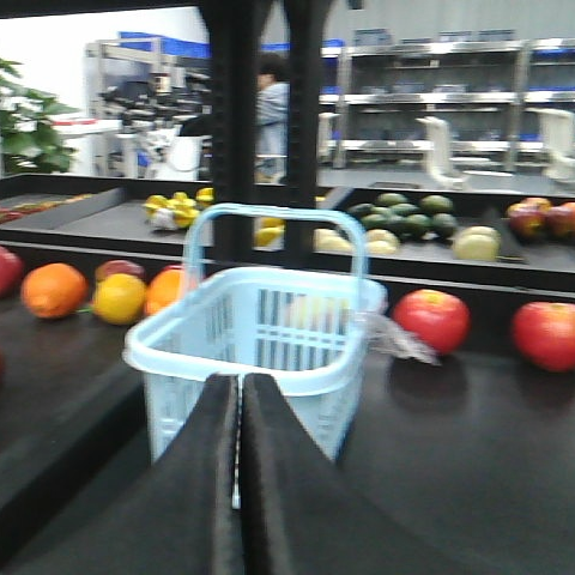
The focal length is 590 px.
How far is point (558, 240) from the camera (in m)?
1.391
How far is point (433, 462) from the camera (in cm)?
58.7
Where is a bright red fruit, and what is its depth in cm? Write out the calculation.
Location: (555, 334)
Opposite edges: (555, 302), (555, 370)
Apparent size = 370 - 302 = 68 px
Real size ≈ 8.8 cm
Depth = focal length · real size / apparent size = 590 · 8.8 / 68 = 76.4 cm
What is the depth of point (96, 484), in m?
0.542
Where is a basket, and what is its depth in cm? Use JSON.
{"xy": [288, 324], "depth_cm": 71.0}
